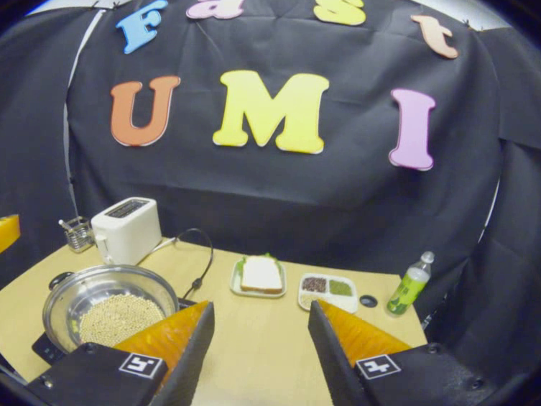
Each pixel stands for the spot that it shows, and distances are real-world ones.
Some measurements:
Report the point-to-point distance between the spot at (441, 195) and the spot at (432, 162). 5.8 in
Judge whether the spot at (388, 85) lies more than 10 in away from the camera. Yes
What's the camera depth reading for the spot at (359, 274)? 26.4 in
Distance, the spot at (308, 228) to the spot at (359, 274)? 9.9 in
